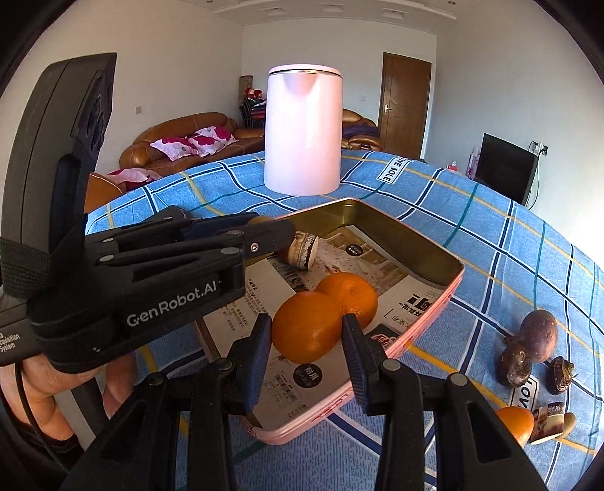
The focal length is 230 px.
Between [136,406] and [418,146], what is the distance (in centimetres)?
467.6

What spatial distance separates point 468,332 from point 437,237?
15.8cm

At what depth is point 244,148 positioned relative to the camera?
2442 mm

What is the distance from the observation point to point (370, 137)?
2.910 meters

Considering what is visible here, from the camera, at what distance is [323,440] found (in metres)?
0.105

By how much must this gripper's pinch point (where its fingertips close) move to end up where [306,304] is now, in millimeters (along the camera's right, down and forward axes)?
(0, -15, -16)

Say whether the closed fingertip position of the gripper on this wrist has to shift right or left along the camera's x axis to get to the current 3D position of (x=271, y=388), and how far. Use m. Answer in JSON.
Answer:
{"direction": "left", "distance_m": 0.022}

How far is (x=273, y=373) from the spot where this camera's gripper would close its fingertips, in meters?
0.046

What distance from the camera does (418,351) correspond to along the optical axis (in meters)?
0.153

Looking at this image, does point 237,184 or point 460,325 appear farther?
point 237,184

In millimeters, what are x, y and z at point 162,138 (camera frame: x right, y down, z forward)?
(-1467, -1254, 1827)

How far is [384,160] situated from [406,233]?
0.268m

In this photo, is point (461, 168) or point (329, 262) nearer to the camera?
point (329, 262)

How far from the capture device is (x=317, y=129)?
309 millimetres

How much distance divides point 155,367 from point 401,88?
4577 millimetres

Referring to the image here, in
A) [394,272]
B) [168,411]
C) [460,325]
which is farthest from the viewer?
[394,272]

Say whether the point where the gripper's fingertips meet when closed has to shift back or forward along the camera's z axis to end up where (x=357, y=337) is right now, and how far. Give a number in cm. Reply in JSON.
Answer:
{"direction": "back", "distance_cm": 3.4}

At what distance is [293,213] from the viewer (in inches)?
8.51

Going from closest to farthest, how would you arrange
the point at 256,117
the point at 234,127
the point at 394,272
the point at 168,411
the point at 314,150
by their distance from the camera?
1. the point at 168,411
2. the point at 394,272
3. the point at 314,150
4. the point at 234,127
5. the point at 256,117

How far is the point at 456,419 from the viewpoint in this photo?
0.045m

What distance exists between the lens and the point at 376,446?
99 millimetres

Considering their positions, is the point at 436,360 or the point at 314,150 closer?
the point at 436,360

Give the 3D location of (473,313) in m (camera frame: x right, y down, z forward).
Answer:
(0.163, 0.052, 0.177)

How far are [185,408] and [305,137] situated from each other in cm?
34.8

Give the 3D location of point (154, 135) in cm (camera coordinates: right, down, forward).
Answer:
(-159.4, -132.8, 181.4)

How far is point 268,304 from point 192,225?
3.54 inches

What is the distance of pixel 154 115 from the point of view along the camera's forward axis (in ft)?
6.468
